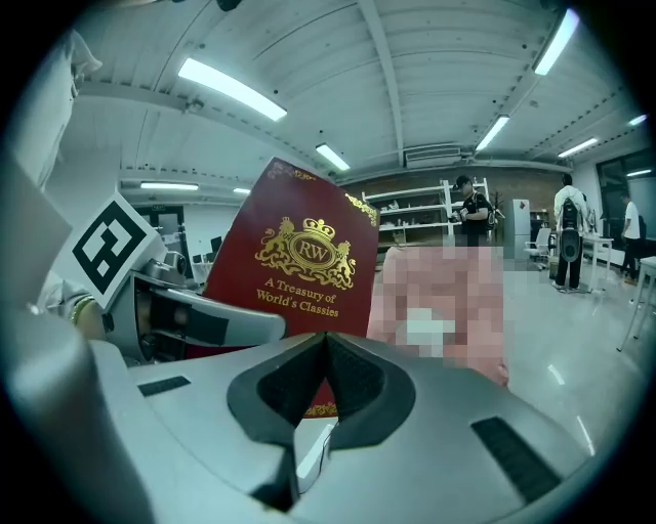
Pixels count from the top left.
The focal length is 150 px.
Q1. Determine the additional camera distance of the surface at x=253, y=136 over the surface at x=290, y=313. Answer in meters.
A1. Approximately 1.78 metres.

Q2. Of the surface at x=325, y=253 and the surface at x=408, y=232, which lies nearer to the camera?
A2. The surface at x=325, y=253, I think.

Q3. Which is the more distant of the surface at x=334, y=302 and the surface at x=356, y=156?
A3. The surface at x=356, y=156 is more distant.

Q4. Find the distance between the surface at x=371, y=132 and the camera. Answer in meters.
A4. The depth is 2.31 metres.

